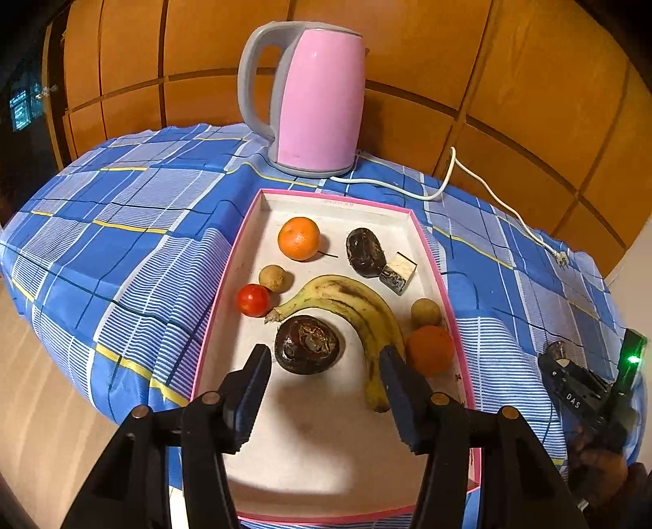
Pixel (301, 264) lies at roughly 24.1 cm from the camera.
The range from the camera to pixel (383, 244) is 28.0 cm.
As far as I can tell, pixel (214, 252) is 21.2 cm from the camera.
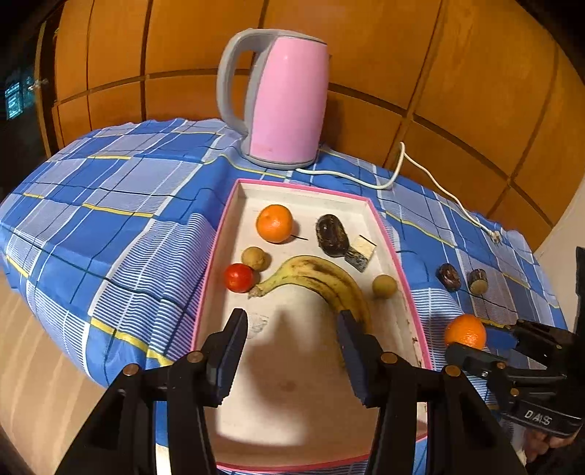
Pixel (456, 243) lies at roughly 35.1 cm from the camera.
The range from the camera to pixel (231, 74) is 23.8 cm.
As far as I can tell, pixel (130, 345) is 13.8 cm from the camera.
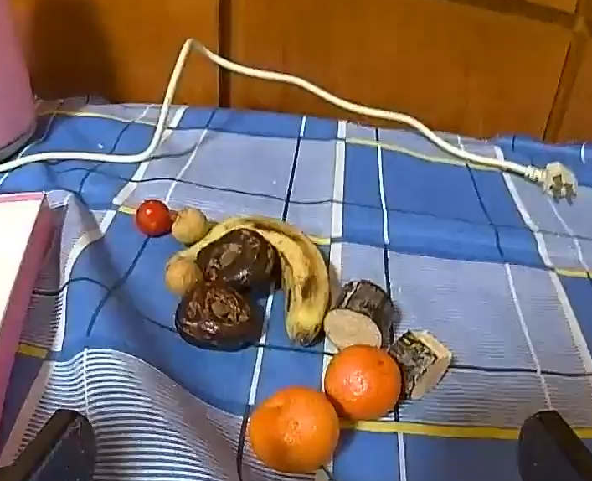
Pixel (499, 447) lies at roughly 24.1 cm from the camera.
The range from the camera to pixel (122, 26) is 52.5 cm.
As far as I can tell, pixel (418, 478) is 22.5 cm from the camera.
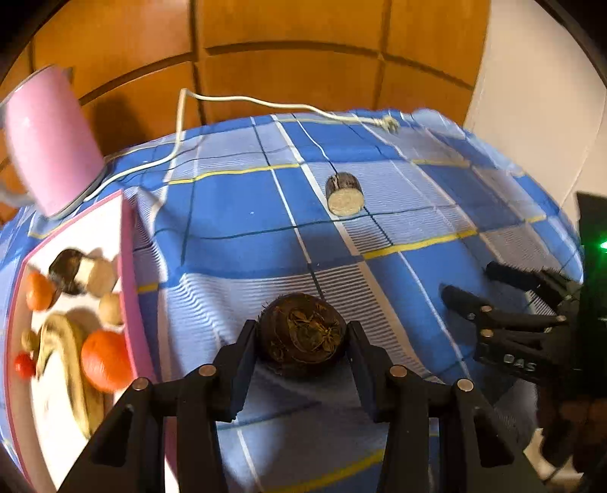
Pixel (387, 360) lies at roughly 8.2 cm from the camera.
The range from the camera to pixel (338, 445) is 9.8 cm.
As far as I can tell, pixel (277, 387) is 11.9 cm from the camera.
